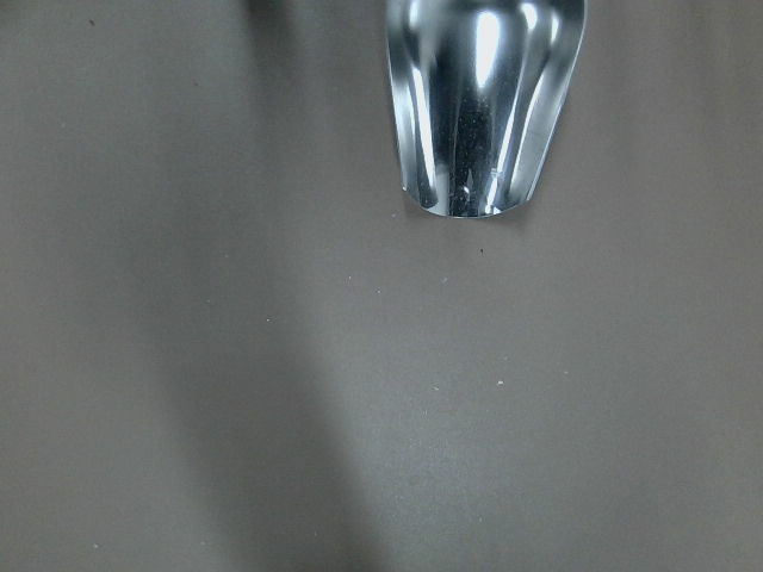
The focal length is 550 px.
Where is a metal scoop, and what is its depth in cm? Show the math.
Location: (481, 68)
Endpoints: (395, 108), (560, 108)
Size in pixels = 560 - 395 = 165 px
Actual size ≈ 8.7 cm
Distance from the camera = focal length * actual size / size in pixels = 550 * 8.7 / 165 = 29.0 cm
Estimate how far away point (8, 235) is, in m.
0.316
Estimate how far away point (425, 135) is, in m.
0.290
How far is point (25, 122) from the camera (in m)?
0.308
